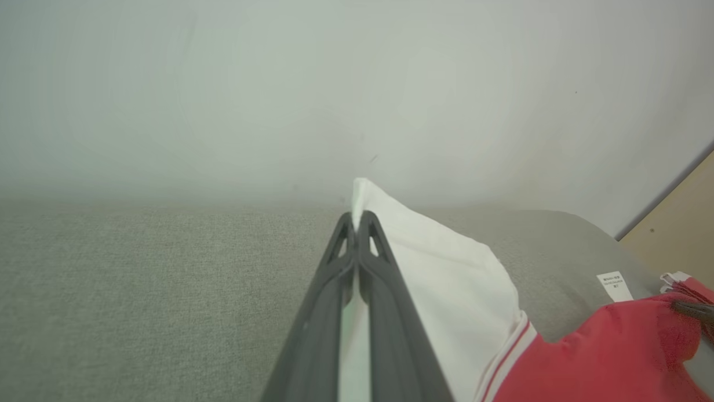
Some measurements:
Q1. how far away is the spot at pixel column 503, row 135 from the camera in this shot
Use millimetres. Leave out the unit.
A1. 557

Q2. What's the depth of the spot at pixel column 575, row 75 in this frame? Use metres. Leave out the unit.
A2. 0.530

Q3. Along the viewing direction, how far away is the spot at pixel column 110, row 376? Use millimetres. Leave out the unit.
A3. 136

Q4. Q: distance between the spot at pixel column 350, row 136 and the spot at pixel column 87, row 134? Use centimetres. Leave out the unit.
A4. 33.1

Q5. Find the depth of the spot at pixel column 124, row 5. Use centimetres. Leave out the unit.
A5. 26.3

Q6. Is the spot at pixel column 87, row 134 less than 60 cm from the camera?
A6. yes

